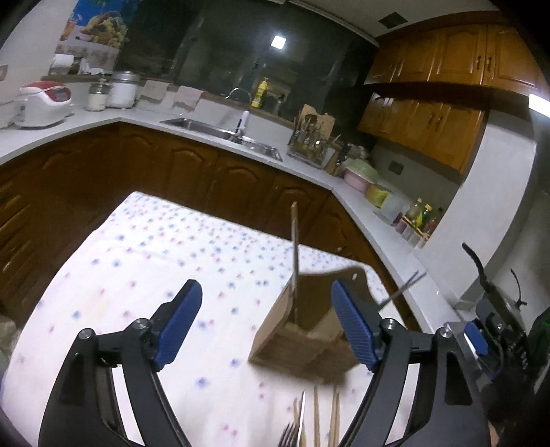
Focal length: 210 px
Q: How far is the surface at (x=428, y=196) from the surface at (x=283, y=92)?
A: Straight line: 1.394 m.
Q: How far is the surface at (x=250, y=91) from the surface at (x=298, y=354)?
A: Straight line: 1.841 m.
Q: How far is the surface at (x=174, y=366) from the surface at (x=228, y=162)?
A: Straight line: 1.102 m.
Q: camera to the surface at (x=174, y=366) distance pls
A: Maybe 0.215 m.
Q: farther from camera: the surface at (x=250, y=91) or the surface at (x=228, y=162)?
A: The surface at (x=250, y=91) is deeper.
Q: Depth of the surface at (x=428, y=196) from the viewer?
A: 1.061 m, roughly.
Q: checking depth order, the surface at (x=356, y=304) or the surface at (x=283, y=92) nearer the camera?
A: I'd say the surface at (x=356, y=304).
